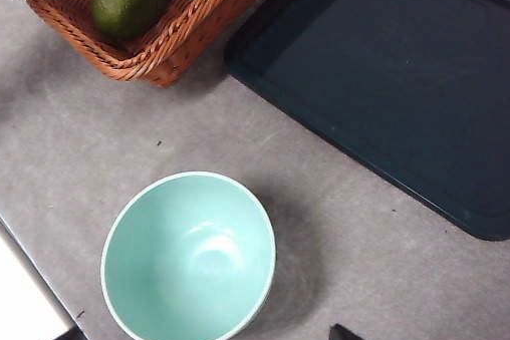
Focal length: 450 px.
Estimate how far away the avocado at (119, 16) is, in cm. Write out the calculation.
True size ~ 6.4 cm
Edge pixels: (92, 16), (161, 16)
Size in the image = 161 - 92 = 69 px
Distance = focal length * true size / size in the image = 450 * 6.4 / 69 = 41.7 cm
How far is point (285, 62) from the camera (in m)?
0.379
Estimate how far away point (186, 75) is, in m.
0.413
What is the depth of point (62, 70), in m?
0.468
